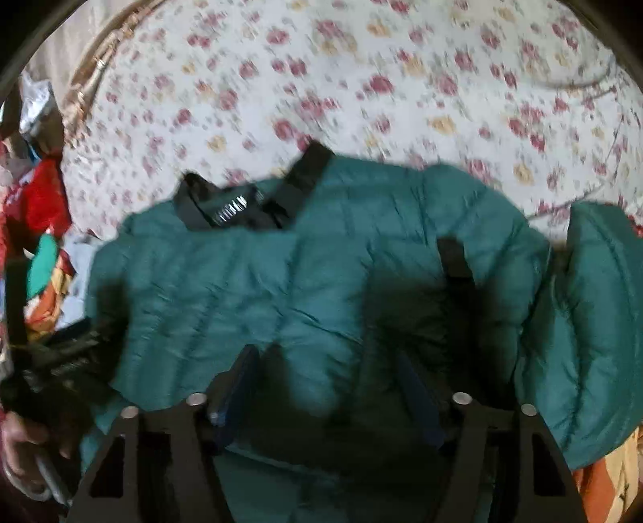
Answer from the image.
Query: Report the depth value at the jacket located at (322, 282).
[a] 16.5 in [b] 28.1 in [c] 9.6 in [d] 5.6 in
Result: [d]
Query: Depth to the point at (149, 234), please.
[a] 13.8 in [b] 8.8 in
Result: [b]
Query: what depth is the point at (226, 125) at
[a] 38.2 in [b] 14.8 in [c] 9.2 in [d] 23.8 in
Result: [c]
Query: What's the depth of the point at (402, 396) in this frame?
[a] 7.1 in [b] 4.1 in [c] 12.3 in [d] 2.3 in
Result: [b]
